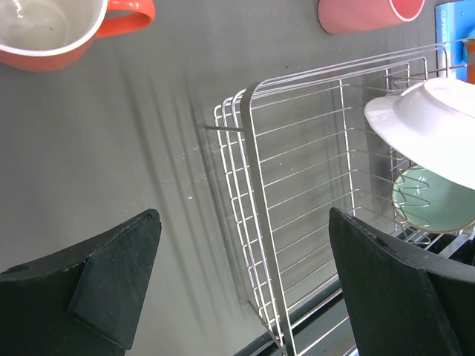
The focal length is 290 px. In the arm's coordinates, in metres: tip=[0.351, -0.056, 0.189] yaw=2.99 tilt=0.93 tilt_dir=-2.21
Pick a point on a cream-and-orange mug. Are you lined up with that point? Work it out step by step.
Cream-and-orange mug: pixel (44, 30)
Where the gripper would land if it went straight down: (156, 185)
Gap right in the image ≈ -0.088 m
Gap up in the image ≈ 0.131 m
Image right, in the arm's axes = (cos(yaw), sin(yaw)) = (cos(2.99), sin(2.99)) = (-0.989, 0.151)
Image up, in the arm's axes = (-sin(yaw), cos(yaw)) = (-0.151, -0.989)
Move = gap right × image right + gap up × image up = -0.088 × (-0.989, 0.151) + 0.131 × (-0.151, -0.989) = (0.067, -0.143) m
New position = tip + move = (0.351, -0.056) + (0.067, -0.143) = (0.418, -0.199) m
Length of the move = √(0.067² + (-0.143)²) = 0.158 m
Lined up (within 0.02 m)? 0.158 ≥ 0.02, so no
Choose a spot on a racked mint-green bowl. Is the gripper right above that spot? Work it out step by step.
Racked mint-green bowl: pixel (438, 204)
Where the gripper would land if it went straight down: (156, 185)
Gap right in the image ≈ 0.406 m
Gap up in the image ≈ -0.047 m
Image right, in the arm's axes = (cos(yaw), sin(yaw)) = (cos(2.99), sin(2.99)) = (-0.989, 0.151)
Image up, in the arm's axes = (-sin(yaw), cos(yaw)) = (-0.151, -0.989)
Move = gap right × image right + gap up × image up = 0.406 × (-0.989, 0.151) + (-0.047) × (-0.151, -0.989) = (-0.394, 0.108) m
New position = tip + move = (0.351, -0.056) + (-0.394, 0.108) = (-0.043, 0.052) m
Length of the move = √((-0.394)² + 0.108²) = 0.409 m
Lined up (within 0.02 m)? 0.409 ≥ 0.02, so no
